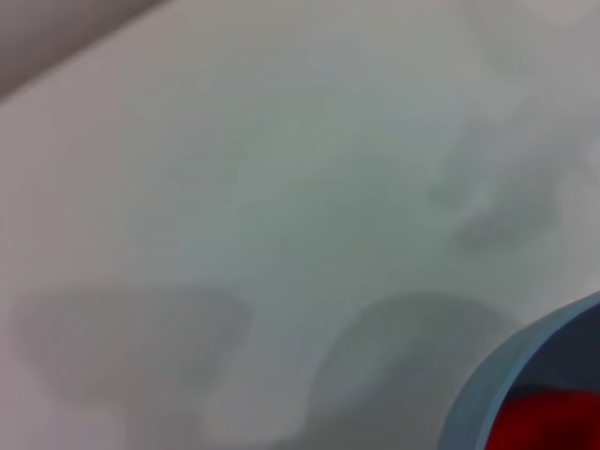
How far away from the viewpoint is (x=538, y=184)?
1.061 feet

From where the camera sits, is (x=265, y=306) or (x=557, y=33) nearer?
(x=265, y=306)

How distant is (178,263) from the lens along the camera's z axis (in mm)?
276

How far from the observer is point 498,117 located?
344mm

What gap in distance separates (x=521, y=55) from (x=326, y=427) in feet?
0.881

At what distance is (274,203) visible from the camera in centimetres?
29.7

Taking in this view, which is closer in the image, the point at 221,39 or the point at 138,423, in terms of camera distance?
the point at 138,423

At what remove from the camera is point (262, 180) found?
30.3 centimetres

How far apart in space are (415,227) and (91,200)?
6.55 inches

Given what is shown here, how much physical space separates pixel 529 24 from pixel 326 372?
28.0 cm

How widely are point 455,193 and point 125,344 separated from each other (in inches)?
7.37

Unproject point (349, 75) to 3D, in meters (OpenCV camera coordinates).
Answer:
(0.034, -0.092, 0.347)

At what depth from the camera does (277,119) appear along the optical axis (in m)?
0.324

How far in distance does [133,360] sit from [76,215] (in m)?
0.080

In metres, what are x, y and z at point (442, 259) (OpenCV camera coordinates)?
(0.076, 0.016, 0.293)

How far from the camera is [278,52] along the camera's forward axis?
13.77 inches

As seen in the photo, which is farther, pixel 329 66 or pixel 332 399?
pixel 329 66

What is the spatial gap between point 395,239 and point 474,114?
0.104 m

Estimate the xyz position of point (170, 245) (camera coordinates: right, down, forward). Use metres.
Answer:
(-0.061, 0.009, 0.280)

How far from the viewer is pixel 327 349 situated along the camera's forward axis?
10.41 inches

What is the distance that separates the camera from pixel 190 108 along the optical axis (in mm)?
321
